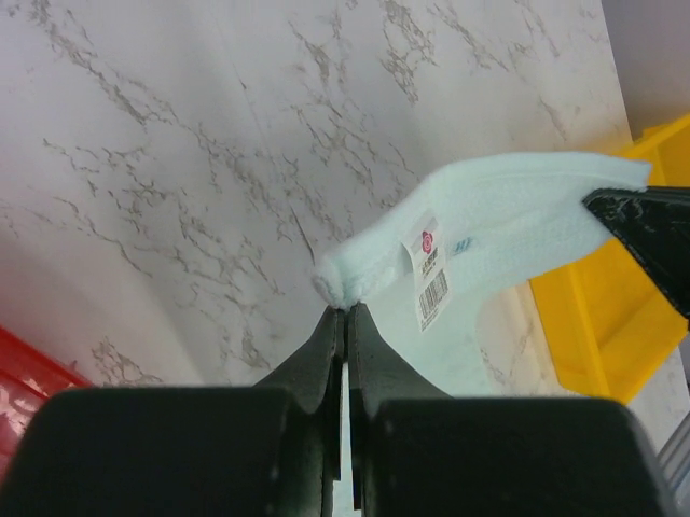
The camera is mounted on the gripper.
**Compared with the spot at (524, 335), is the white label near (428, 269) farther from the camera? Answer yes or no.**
no

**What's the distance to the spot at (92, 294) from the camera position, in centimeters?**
25.5 centimeters

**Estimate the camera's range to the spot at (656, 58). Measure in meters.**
0.579 meters

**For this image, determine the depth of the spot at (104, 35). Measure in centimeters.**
26.0 centimeters

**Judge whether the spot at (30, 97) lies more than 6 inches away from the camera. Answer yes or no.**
yes

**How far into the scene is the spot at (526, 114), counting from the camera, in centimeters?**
46.5 centimeters

